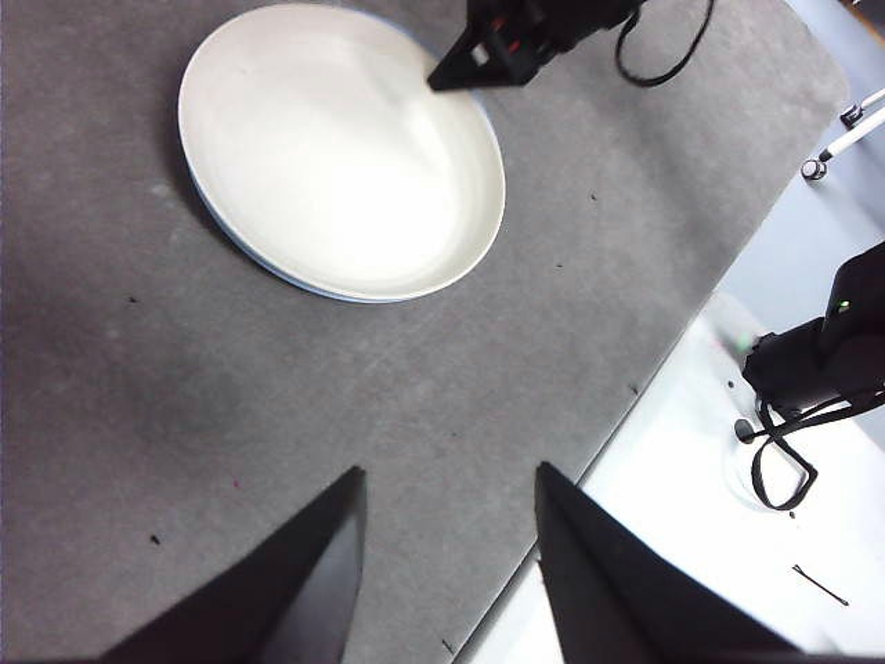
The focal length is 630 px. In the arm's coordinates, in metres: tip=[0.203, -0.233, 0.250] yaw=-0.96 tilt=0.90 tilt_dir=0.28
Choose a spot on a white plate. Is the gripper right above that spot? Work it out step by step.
White plate: at (354, 179)
Where the gripper would land: (282, 589)
Error right in the picture ≈ 0.014 m
Error up in the picture ≈ 0.249 m
Picture right, in the arm's axes = (cos(yaw), sin(yaw)) = (cos(-0.96), sin(-0.96)) = (0.574, -0.819)
Picture up, in the arm's axes = (-sin(yaw), cos(yaw)) = (0.819, 0.574)
Move = error right × picture right + error up × picture up = 0.014 × (0.574, -0.819) + 0.249 × (0.819, 0.574) = (0.212, 0.131) m
New position = tip + move = (0.203, -0.233) + (0.212, 0.131) = (0.415, -0.102) m
Length of the move = √(0.212² + 0.131²) = 0.249 m
Lined up (within 0.02 m)? 0.249 ≥ 0.02, so no
